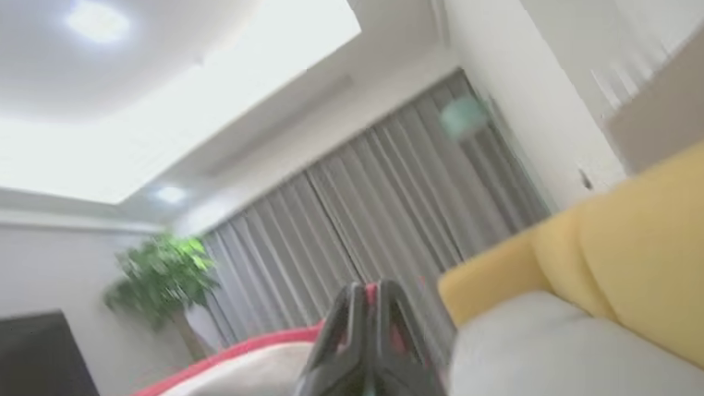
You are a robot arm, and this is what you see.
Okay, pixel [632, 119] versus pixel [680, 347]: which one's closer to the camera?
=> Pixel [680, 347].
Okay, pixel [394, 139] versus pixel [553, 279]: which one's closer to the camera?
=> Pixel [553, 279].
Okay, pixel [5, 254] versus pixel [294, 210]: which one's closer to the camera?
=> Pixel [5, 254].
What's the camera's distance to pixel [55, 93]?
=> Around 2.61 m.
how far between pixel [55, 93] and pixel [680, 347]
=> Around 3.00 m.
